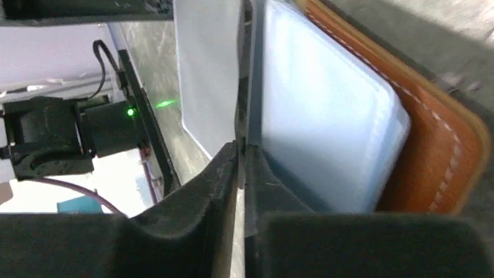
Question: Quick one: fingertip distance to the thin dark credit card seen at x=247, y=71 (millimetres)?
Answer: The gap between the jaw tips and the thin dark credit card seen at x=247, y=71 is about 37mm.

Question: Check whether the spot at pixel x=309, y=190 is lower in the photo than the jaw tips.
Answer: Yes.

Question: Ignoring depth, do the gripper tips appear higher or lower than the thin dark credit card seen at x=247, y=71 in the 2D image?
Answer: In the 2D image, the gripper tips appear lower than the thin dark credit card seen at x=247, y=71.

